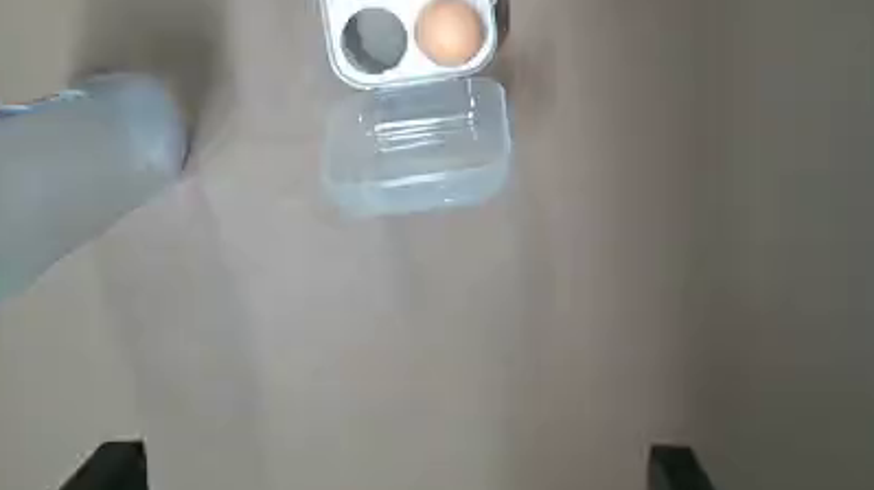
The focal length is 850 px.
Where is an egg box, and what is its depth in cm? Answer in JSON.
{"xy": [417, 143], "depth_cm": 53.3}
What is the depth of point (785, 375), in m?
0.587
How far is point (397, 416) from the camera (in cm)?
60.6
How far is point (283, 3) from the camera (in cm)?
54.5
